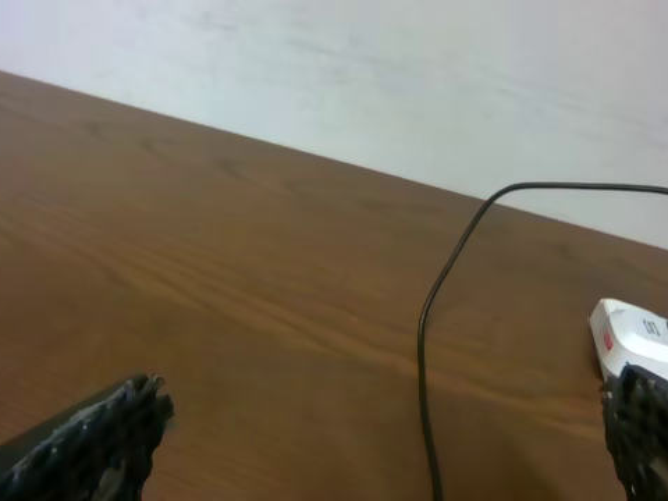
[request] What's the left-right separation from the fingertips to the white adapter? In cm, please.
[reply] right by 17.8 cm
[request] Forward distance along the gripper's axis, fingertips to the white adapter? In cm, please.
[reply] ~18.6 cm
